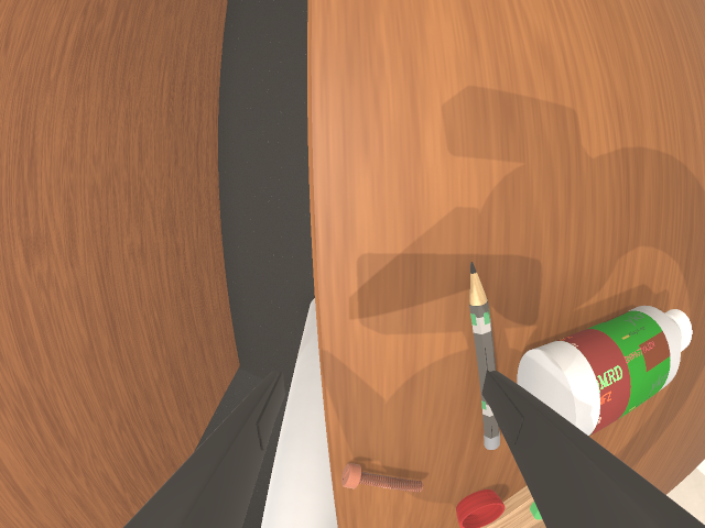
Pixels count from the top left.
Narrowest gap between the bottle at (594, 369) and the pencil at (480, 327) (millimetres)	14 mm
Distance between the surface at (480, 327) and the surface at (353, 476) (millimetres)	105 mm
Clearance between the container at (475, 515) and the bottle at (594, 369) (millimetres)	76 mm
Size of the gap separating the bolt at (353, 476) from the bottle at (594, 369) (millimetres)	71 mm
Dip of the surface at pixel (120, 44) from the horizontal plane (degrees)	90 degrees
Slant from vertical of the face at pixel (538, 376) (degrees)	0 degrees
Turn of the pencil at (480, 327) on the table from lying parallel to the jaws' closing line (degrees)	73 degrees
